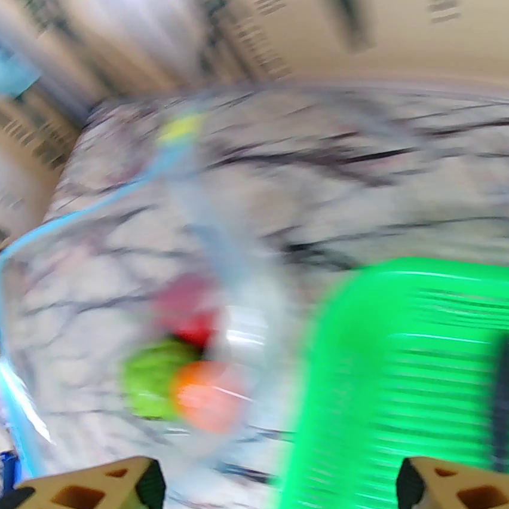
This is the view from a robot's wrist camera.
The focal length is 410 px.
For the fingertips to be even with the green basket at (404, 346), the arm must advance 8in.
From the hand's current position, the green basket is to the right.
